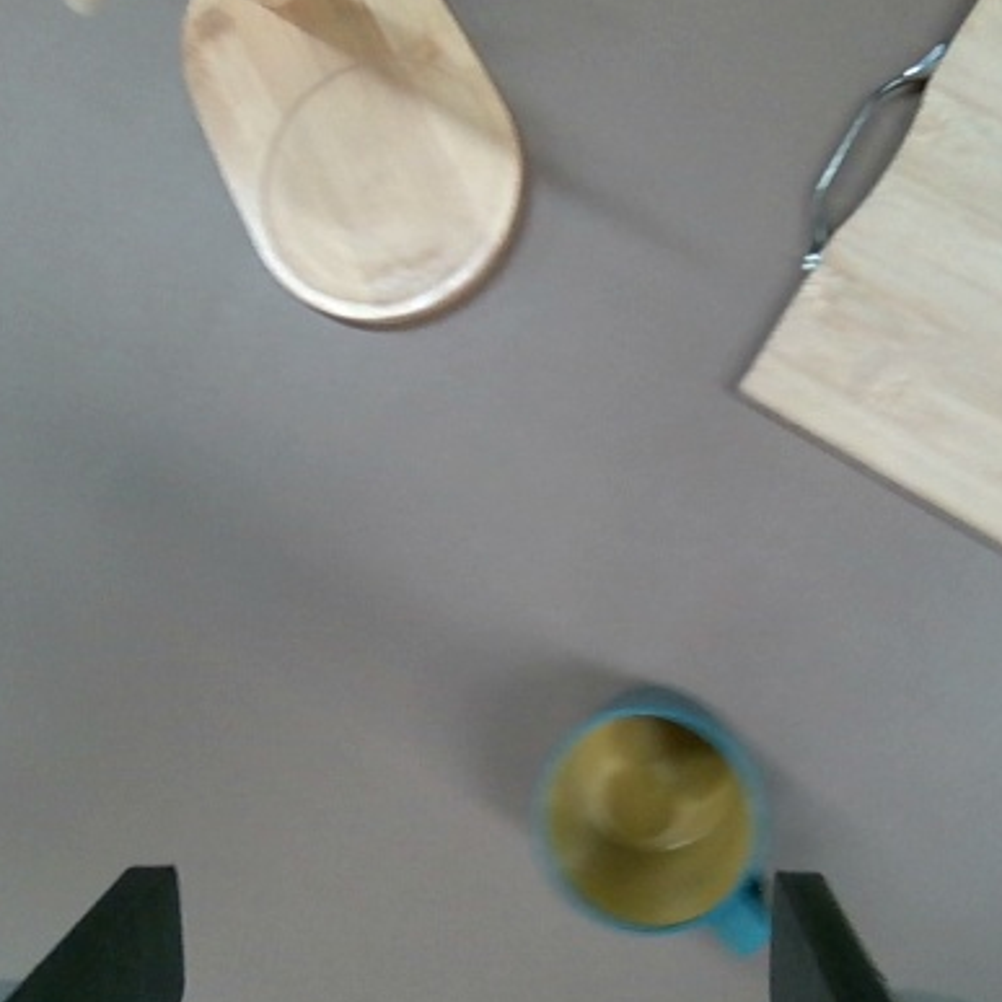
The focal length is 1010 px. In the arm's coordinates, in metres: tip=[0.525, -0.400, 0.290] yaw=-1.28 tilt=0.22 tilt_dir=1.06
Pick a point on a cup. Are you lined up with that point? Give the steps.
Cup: pixel (648, 796)
Where the gripper would land: (622, 730)
Gap right in the image ~ 0.011 m
Gap up in the image ~ -0.029 m
Image right, in the arm's axes = (cos(yaw), sin(yaw)) = (cos(-1.28), sin(-1.28)) = (0.287, -0.958)
Image up, in the arm's axes = (-sin(yaw), cos(yaw)) = (0.958, 0.287)
Move = gap right * image right + gap up * image up = 0.011 * (0.287, -0.958) + (-0.029) * (0.958, 0.287) = (-0.025, -0.019) m
Goal = tip + move = (0.525, -0.400) + (-0.025, -0.019) = (0.500, -0.419) m
Length of the move = sqrt((-0.025)**2 + (-0.019)**2) = 0.031 m
Lined up (within 0.02 m)? 0.031 >= 0.02, so no
